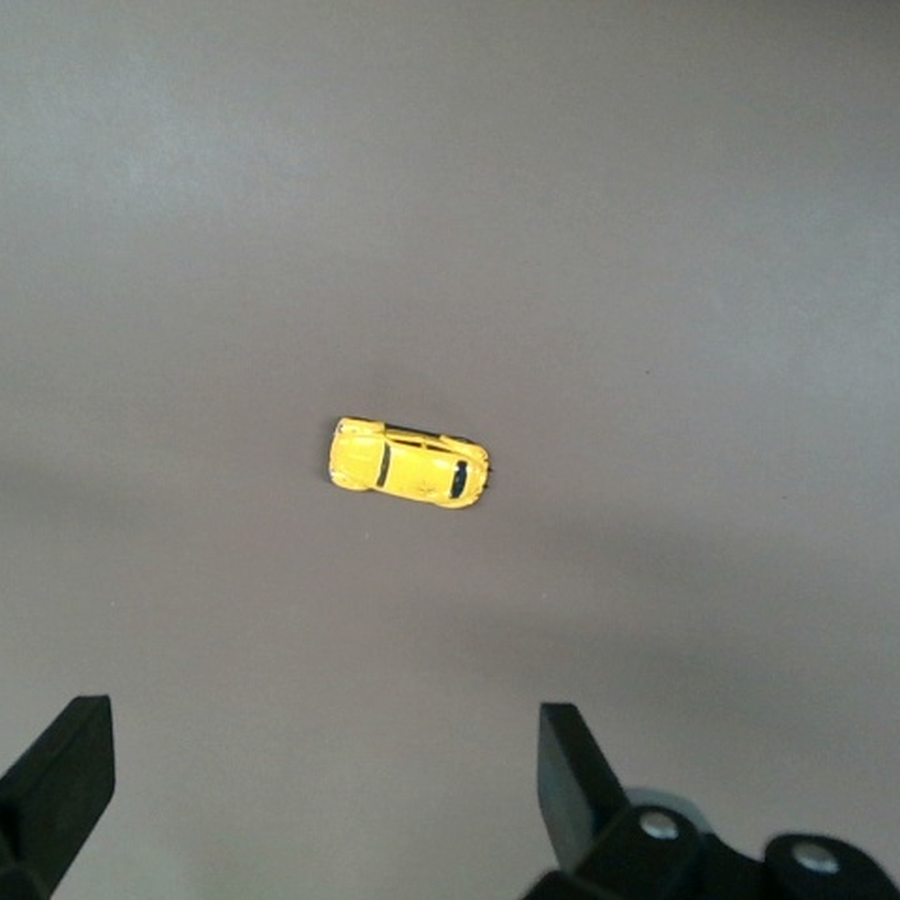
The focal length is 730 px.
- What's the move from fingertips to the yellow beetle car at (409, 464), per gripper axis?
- Right 3.3cm; up 1.7cm; forward 30.7cm.
